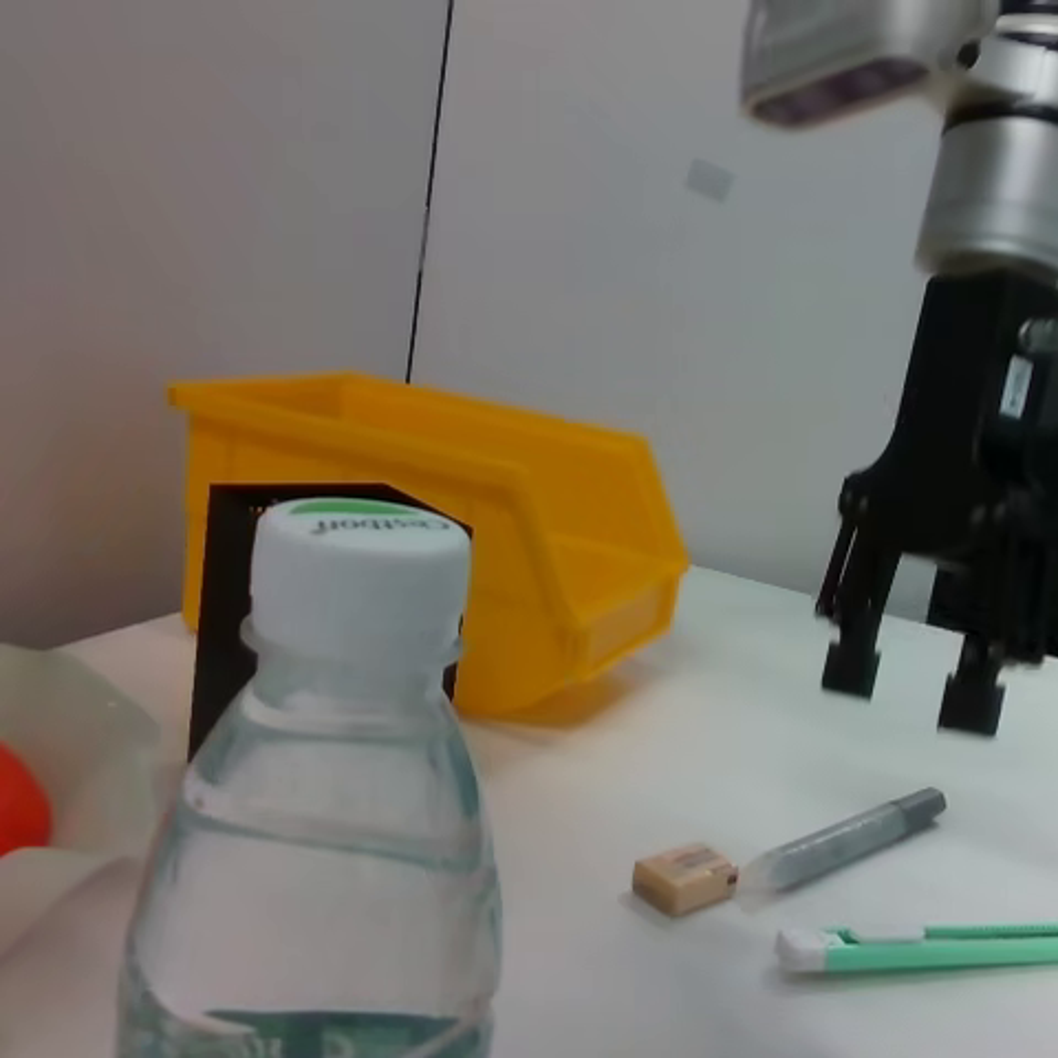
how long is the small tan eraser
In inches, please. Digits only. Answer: 1.4
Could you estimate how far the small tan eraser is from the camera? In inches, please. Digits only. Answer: 18.1
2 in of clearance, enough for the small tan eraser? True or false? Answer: True.
